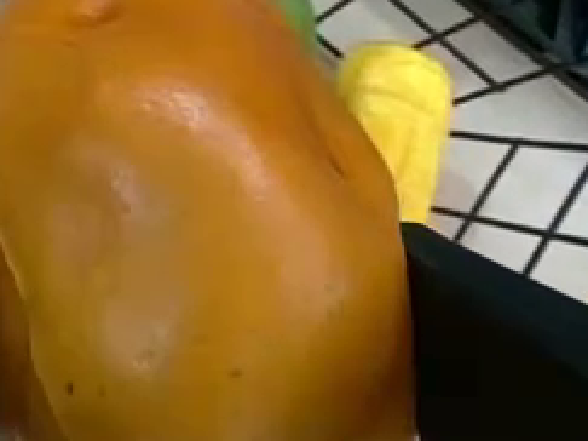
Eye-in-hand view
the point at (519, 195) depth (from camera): 0.30 m
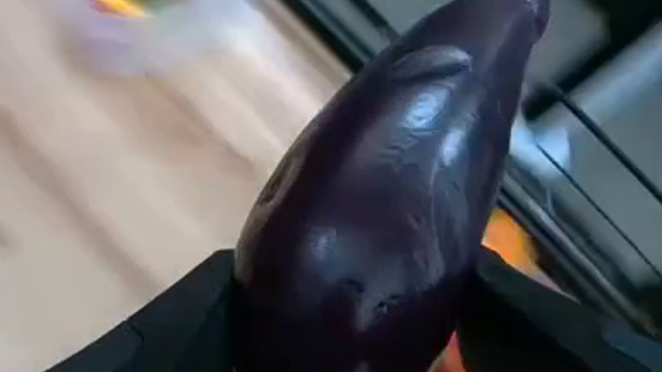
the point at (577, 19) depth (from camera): 2.36 m
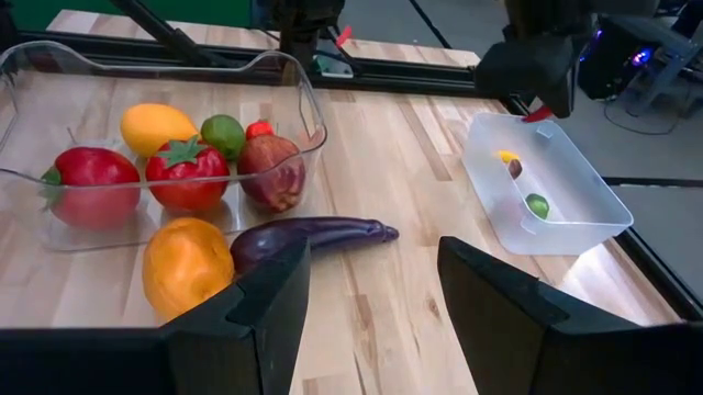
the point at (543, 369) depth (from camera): 0.06 m
